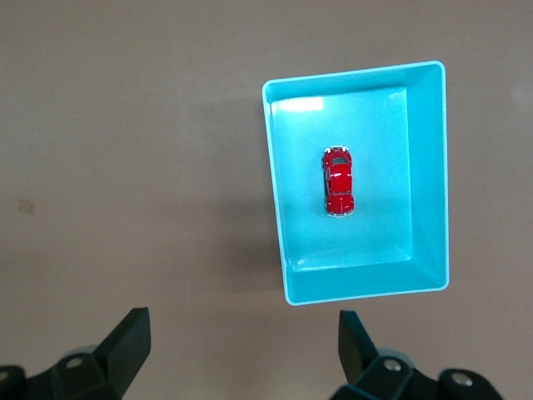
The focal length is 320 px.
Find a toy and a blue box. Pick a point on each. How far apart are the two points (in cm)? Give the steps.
Toy: pixel (336, 160), depth: about 50.6 cm
Blue box: pixel (384, 112), depth: about 52.2 cm
Difference in the image plane: about 11.5 cm
Depth difference = 52.2 - 50.6 = 1.6 cm
Total distance = sqrt(difference in the image plane^2 + depth difference^2) = sqrt(11.5^2 + 1.6^2) = 11.6 cm
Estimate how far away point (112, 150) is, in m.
0.535
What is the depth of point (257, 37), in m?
0.505
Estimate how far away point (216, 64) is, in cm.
51.2
